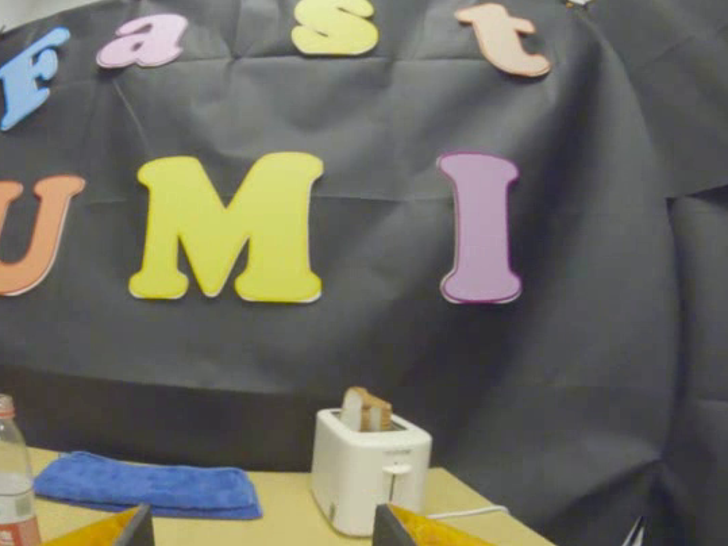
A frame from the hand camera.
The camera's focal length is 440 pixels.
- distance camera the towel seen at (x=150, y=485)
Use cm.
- About 59.1 cm from the camera.
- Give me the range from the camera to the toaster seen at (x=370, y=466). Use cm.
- Approximately 50.1 cm.
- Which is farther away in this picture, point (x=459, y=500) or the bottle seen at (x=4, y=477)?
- Point (x=459, y=500) is deeper.
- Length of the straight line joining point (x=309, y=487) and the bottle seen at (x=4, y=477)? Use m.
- It comes to 0.540 m.
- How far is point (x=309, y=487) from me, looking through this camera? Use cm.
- Around 69.3 cm.
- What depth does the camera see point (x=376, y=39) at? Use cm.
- About 86.4 cm from the camera.
